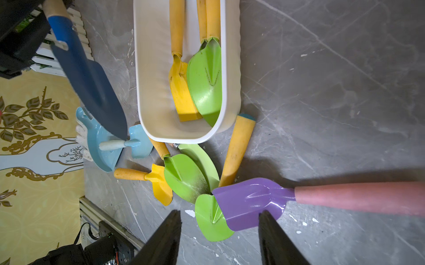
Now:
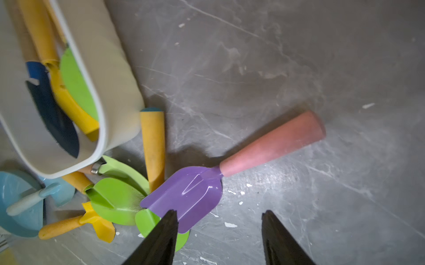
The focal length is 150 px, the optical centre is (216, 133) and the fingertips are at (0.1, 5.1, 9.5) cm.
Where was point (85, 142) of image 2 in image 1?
[177, 120]
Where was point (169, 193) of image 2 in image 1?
[235, 191]
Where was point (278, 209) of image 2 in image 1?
[339, 258]
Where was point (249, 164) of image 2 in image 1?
[330, 203]
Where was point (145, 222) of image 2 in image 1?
[203, 205]
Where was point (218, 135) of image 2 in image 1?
[301, 162]
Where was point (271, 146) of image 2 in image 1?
[365, 198]
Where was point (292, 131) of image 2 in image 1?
[400, 194]
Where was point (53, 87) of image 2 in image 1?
[171, 72]
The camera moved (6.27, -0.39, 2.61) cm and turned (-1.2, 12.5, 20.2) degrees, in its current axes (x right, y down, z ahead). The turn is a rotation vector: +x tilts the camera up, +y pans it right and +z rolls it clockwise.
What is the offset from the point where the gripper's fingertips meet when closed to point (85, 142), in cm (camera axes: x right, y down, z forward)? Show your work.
In image 1: (177, 120)
Lens distortion: small
With the camera's turn undone = (177, 120) rotated by (1.2, -12.5, -20.2) degrees = (137, 137)
Parallax in x = 137 − 85 = 52 px
Pixels from centre = 137 − 216 = -79 px
Depth = (focal length × move right − pixels from centre × move ahead) ÷ parallax = (150 × 6.27 − (-79) × 2.61) ÷ 52 = (940.5 − (-206.19)) ÷ 52 = 1146.69 ÷ 52 = 22.1 cm
Right of the camera = (x − centre x) × depth ÷ focal length = (85 − 216) × 22.1 ÷ 150 = -19.3 cm
Down from the camera = (y − centre y) × depth ÷ focal length = (142 − 133) × 22.1 ÷ 150 = 1.3 cm
From the fingertips = (right, down, depth) − fingertips = (-19.3, 1.3, 22.1) − (0.1, 5.1, 9.5) = (-19.4, -3.8, 12.6) cm
If I closed now, would that point be between the fingertips? no
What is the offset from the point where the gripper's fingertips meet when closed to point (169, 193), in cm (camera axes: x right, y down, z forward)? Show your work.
In image 1: (235, 191)
Lens distortion: small
With the camera's turn undone = (235, 191) rotated by (1.2, -12.5, -20.2) degrees = (221, 182)
Parallax in x = 221 − 169 = 52 px
Pixels from centre = 221 − 216 = 5 px
Depth = (focal length × move right − pixels from centre × move ahead) ÷ parallax = (150 × 6.27 − 5 × 2.61) ÷ 52 = (940.5 − 13.05) ÷ 52 = 927.45 ÷ 52 = 17.8 cm
Right of the camera ≈ -5.7 cm
Down from the camera ≈ 6.7 cm
From the fingertips = (right, down, depth) − fingertips = (-5.7, 6.7, 17.8) − (0.1, 5.1, 9.5) = (-5.8, 1.6, 8.3) cm
If I closed now, would that point be between the fingertips? no
